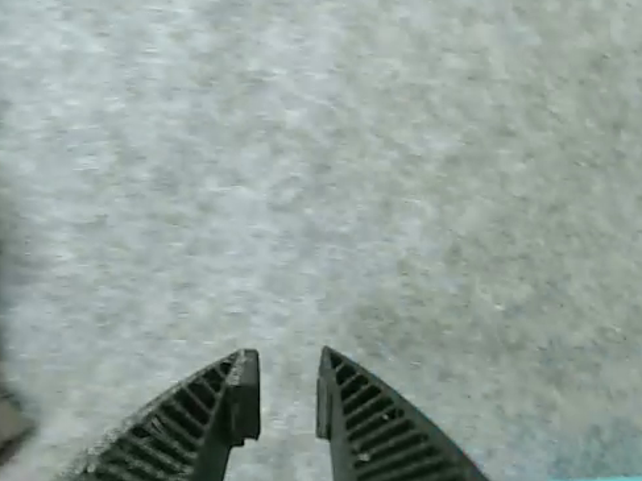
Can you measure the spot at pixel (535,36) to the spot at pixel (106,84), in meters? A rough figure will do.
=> 0.14 meters.
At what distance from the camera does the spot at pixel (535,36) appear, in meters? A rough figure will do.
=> 0.20 meters.
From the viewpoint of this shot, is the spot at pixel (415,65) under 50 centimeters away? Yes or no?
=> Yes.
